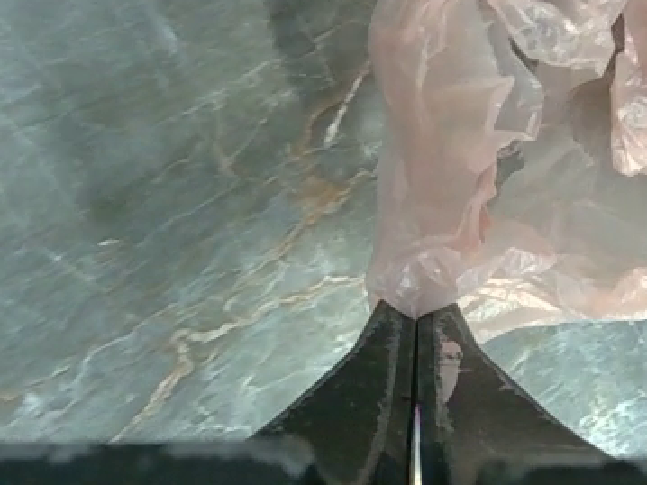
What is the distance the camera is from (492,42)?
0.470 feet

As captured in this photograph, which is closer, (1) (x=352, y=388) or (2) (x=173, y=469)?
(2) (x=173, y=469)

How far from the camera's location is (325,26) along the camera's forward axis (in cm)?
18.0

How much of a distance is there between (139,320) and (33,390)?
0.086ft

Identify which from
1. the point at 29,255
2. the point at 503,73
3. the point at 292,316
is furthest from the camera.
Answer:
the point at 292,316

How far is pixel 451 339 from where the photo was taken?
11.1 cm

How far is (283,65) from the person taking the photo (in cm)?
17.9

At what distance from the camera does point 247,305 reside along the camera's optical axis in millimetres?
191

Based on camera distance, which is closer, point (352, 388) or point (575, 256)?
point (352, 388)

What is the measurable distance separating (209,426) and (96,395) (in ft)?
0.092

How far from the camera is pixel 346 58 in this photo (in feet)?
0.602

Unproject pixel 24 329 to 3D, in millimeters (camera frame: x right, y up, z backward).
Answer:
(-63, -18, -177)

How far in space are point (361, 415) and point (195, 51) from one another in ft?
0.360

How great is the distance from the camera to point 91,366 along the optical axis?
18.3cm

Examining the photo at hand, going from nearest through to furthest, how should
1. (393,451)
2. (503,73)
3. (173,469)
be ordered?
(173,469) < (393,451) < (503,73)

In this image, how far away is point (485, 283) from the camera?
0.148 metres

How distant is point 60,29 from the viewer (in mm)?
163

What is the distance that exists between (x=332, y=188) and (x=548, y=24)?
0.069 metres

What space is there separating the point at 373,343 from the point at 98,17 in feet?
0.315

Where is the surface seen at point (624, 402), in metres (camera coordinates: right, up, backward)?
(0.097, -0.052, -0.241)

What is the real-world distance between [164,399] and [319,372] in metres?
0.038

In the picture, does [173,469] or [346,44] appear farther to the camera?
[346,44]

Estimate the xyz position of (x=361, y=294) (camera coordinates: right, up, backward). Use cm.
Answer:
(1.0, -1.3, -20.1)
